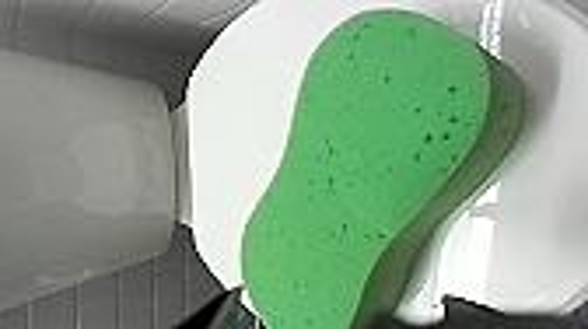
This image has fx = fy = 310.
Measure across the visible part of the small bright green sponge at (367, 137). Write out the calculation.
True size ≈ 21.6 cm
Endpoints: (256, 305), (443, 25)
Size in pixels = √((443 - 256)² + (305 - 25)²) = 337 px
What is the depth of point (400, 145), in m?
0.16
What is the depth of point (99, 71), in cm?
50.7
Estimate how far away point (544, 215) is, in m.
0.16
